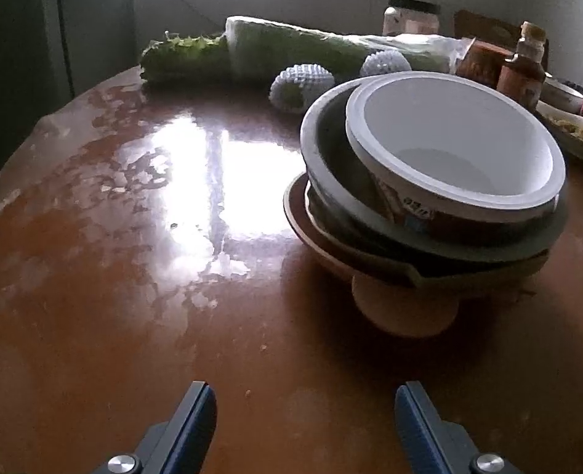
**Find the tan footed dish. Give the pixel, then the depth in m. (Use 'can't see it' if it's out of view.)**
(406, 314), 0.143 m

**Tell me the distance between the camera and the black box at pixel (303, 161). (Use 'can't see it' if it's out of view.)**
can't see it

**Does this frame include the grey metal bowl? (yes/no)**
yes

**For this image, is the camera closer to the round brown table at pixel (128, 261) or not, when compared with point (25, 336)? (yes/no)
(Use 'can't see it' if it's out of view.)**
no

**How far off is the white bowl at pixel (455, 150) from whoever took this picture? (Use 'can't see it' if it's out of view.)**
0.210 m

